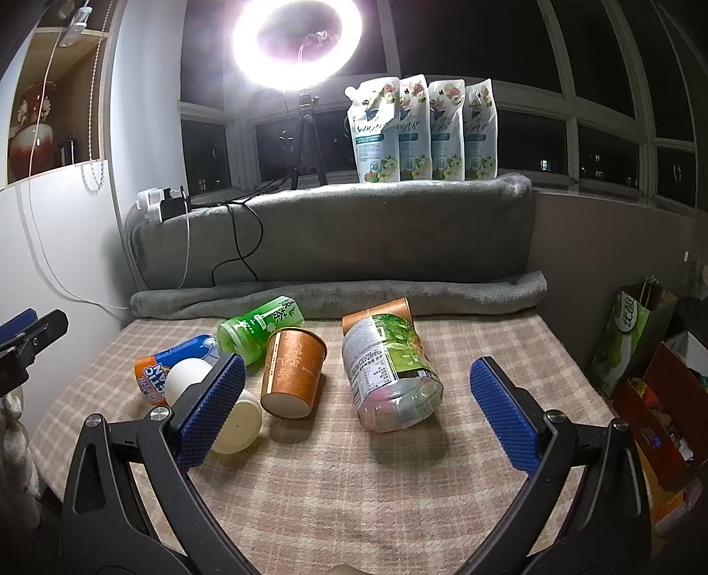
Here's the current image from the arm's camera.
Is the orange paper cup at 291,376 or is the rolled grey blanket at 336,293 the farther one from the camera?
The rolled grey blanket.

Is the green bottle at 259,322 or is the white cup at 236,419 the farther one from the camera?
The green bottle.

Is the spot at pixel 340,262 or is the spot at pixel 369,475 the farther one from the camera?
The spot at pixel 340,262.

Is the spot at pixel 513,361 or is the spot at pixel 382,182 the farther one from the camera?
The spot at pixel 382,182.

Is the spot at pixel 509,157 or is the spot at pixel 163,414 the farther one from the camera?
The spot at pixel 509,157.

What distance separates the spot at pixel 580,201 from the camera?
13.8 inches.

Estimate the real-world distance between the orange paper cup at 291,376 and the green bottle at 259,322.
4.7 inches.

